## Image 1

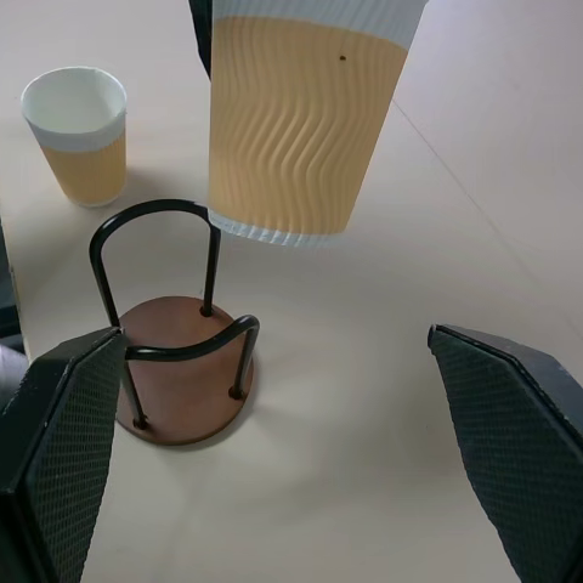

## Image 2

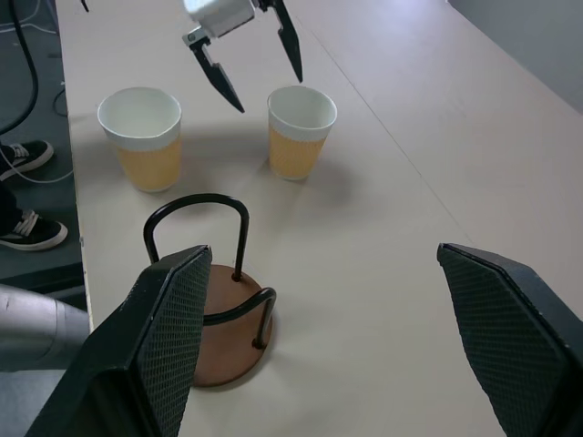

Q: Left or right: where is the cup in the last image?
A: left
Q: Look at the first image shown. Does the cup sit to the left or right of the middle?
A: left
